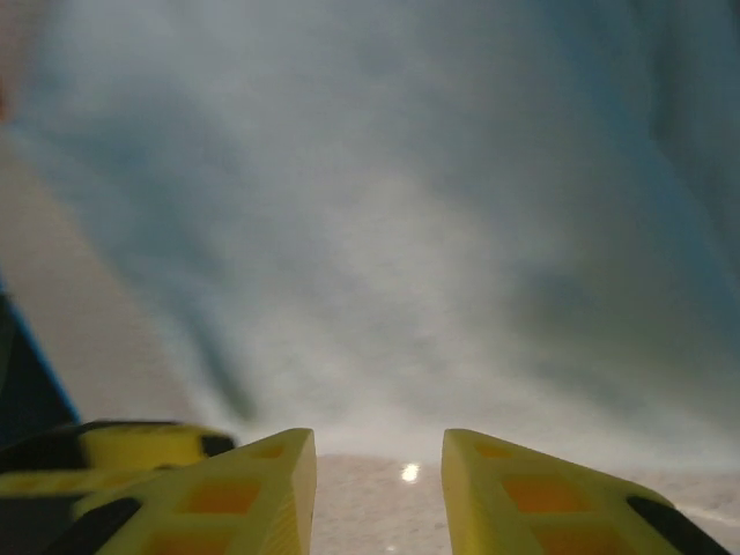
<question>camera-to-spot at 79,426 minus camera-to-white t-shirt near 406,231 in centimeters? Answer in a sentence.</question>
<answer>Subtracting the depth of the white t-shirt near 406,231 from that of the spot at 79,426 gives 2.7 cm.</answer>
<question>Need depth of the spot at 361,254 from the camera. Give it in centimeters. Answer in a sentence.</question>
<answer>Along the camera's viewing axis, the spot at 361,254 is 18.0 cm out.</answer>
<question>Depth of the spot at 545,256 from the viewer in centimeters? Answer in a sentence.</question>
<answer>The range from the camera to the spot at 545,256 is 13.7 cm.</answer>
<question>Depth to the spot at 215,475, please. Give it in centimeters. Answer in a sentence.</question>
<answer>From the lens, the spot at 215,475 is about 7.0 cm away.</answer>
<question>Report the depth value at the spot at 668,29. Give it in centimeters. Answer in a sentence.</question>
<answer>In this image, the depth of the spot at 668,29 is roughly 9.9 cm.</answer>
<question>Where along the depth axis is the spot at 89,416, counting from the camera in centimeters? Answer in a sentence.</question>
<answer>The camera is separated from the spot at 89,416 by 56.4 cm.</answer>
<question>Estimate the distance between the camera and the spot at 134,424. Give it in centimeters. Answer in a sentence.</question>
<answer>The spot at 134,424 appears at a camera distance of 19.3 cm.</answer>
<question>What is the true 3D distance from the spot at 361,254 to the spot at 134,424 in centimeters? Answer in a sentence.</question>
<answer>The real-world distance between the spot at 361,254 and the spot at 134,424 is approximately 12.2 cm.</answer>
